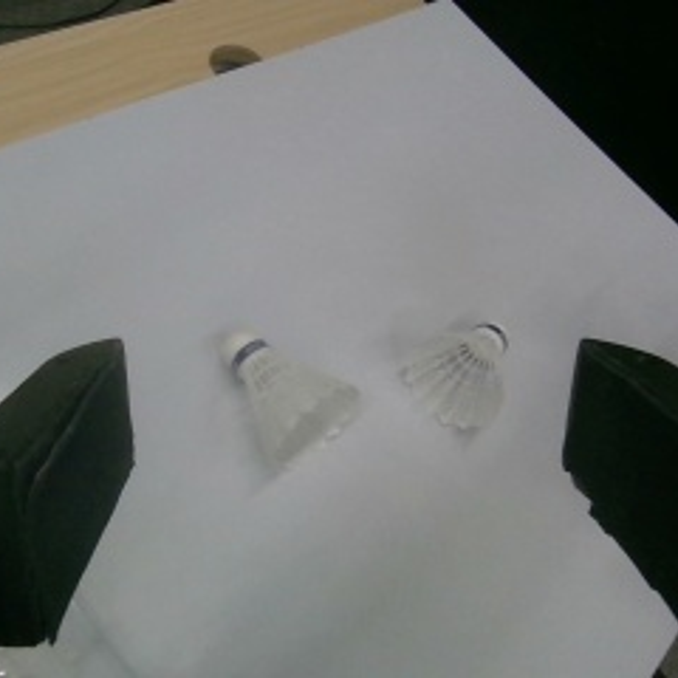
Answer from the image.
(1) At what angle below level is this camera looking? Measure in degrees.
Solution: 56 deg.
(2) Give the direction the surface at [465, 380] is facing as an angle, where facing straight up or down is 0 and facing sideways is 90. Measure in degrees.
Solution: 2 deg.
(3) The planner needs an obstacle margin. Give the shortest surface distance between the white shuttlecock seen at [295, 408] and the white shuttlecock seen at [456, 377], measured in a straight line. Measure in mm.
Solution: 56 millimetres.
